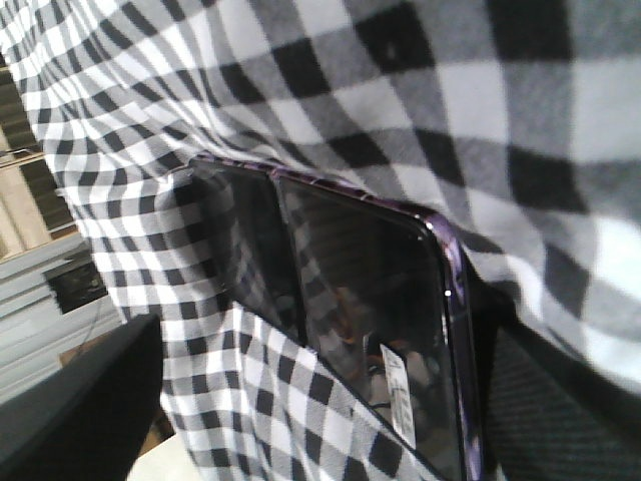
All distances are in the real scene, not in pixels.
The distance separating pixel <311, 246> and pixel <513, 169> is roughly 9 centimeters.
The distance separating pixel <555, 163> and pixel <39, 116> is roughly 31 centimeters.
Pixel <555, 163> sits 6 centimeters from the camera.
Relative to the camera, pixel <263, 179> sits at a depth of 16 centimeters.
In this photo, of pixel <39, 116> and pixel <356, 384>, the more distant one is pixel <39, 116>.
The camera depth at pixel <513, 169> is 7 centimeters.
